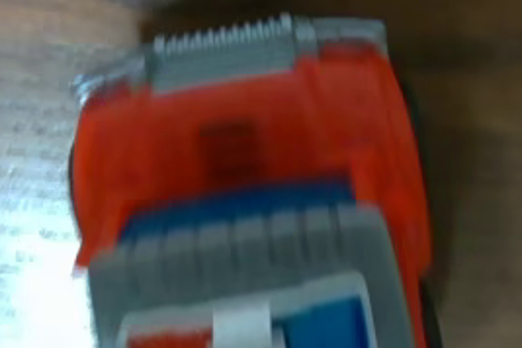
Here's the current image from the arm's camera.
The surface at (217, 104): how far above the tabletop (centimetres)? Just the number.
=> 4.1
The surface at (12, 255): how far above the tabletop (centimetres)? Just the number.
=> 0.0
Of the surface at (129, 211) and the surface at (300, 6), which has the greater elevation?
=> surface at (129, 211)
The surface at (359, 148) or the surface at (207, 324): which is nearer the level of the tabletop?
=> surface at (359, 148)
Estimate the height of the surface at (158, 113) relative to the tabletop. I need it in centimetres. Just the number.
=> 4.0
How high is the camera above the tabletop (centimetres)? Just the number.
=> 13.5
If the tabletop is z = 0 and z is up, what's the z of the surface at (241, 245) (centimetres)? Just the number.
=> 6.1
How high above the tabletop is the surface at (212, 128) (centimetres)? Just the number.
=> 4.3
